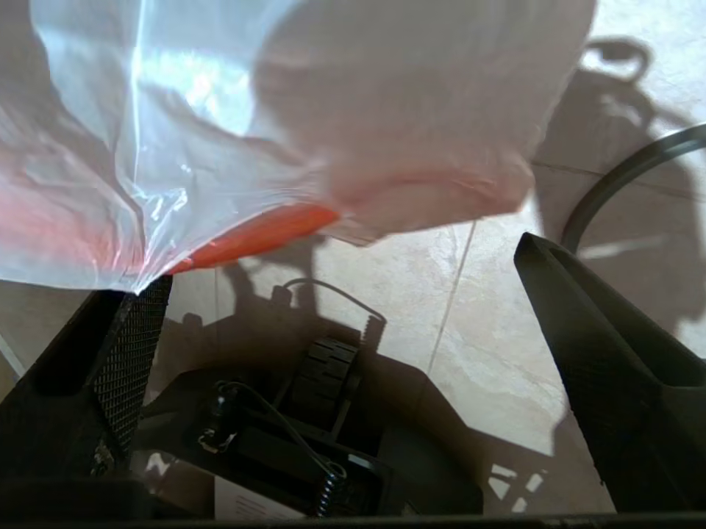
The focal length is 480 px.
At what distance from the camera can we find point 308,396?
526 mm

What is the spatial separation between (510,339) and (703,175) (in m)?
0.23

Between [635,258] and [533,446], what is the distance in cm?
28.5

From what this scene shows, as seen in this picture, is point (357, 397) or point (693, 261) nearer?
point (693, 261)

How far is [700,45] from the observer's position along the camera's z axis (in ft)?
1.21

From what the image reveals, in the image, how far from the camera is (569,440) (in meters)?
0.60

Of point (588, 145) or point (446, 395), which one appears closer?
point (588, 145)

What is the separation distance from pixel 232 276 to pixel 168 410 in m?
0.20

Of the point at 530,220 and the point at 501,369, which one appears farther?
the point at 501,369

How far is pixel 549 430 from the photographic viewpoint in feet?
1.97

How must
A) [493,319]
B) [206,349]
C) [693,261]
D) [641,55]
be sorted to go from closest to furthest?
1. [641,55]
2. [693,261]
3. [493,319]
4. [206,349]

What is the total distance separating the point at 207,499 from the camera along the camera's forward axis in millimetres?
456

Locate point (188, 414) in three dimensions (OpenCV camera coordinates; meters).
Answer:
(-0.168, 0.152, 0.465)

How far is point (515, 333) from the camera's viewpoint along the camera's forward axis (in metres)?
0.54

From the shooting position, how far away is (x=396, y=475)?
0.46m

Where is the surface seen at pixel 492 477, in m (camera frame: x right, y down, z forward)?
(0.190, 0.296, 0.672)

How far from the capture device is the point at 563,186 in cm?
45.1

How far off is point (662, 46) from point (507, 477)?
0.54 meters

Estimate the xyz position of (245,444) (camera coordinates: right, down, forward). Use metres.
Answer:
(-0.106, 0.175, 0.453)

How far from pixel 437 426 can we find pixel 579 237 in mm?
323

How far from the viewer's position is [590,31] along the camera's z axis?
0.39 m

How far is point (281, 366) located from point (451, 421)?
0.25m

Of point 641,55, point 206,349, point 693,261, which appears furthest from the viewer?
point 206,349
